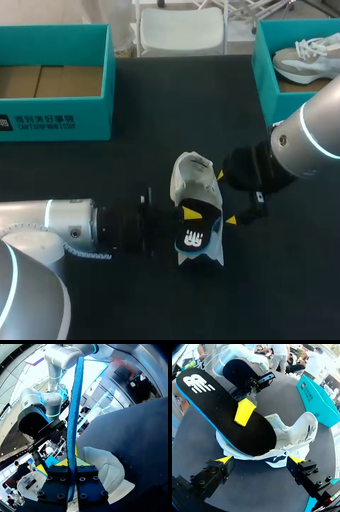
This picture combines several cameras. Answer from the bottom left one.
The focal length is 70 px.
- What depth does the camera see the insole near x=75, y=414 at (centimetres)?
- 6.6 centimetres
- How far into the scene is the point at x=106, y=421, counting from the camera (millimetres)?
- 524 millimetres
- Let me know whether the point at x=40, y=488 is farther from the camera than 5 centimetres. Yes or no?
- yes
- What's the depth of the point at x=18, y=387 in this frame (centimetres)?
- 327.2 centimetres
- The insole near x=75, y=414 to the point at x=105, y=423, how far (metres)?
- 0.466 metres
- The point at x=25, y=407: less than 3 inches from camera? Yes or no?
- no
